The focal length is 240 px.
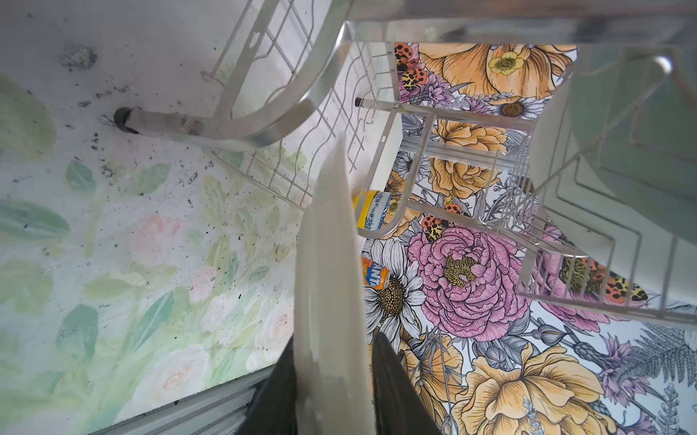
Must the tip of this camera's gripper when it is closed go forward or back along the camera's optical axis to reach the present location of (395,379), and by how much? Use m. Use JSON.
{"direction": "back", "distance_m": 0.024}

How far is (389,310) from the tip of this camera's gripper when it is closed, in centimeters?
76.5

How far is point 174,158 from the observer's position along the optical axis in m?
0.21

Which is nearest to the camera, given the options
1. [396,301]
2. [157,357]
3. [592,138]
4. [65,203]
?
[592,138]

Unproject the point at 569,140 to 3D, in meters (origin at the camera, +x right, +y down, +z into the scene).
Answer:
(0.146, -0.041, 0.155)

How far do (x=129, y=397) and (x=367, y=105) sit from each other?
0.50 m

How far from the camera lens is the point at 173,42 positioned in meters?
0.18

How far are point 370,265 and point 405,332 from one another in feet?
0.85

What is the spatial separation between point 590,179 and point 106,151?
1.004 feet

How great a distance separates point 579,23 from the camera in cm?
8.0

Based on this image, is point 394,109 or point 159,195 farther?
point 394,109

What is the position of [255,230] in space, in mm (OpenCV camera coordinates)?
(-111, 26, 321)

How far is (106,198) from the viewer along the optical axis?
0.17 m

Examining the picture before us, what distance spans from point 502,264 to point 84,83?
0.91 meters

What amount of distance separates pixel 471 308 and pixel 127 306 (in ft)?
2.62

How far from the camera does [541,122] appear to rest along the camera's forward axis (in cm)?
20.4

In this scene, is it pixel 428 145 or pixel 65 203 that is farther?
pixel 428 145

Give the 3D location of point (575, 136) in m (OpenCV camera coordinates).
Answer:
(0.142, -0.041, 0.148)

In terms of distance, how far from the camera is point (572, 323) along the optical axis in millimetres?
651

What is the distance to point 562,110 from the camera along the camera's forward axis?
172 mm

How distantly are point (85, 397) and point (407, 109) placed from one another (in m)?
0.51

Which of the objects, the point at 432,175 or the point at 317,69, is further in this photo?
the point at 432,175

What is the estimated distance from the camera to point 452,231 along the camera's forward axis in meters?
0.81

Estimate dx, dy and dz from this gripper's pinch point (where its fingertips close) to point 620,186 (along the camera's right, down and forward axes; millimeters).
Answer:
(148, -62, 34)

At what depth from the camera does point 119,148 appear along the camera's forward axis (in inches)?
6.82

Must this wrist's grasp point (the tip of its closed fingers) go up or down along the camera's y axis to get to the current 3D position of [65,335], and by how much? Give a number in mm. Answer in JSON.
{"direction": "down", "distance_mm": 34}

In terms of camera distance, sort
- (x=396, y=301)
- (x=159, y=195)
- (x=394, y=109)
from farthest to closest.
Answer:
(x=396, y=301), (x=394, y=109), (x=159, y=195)
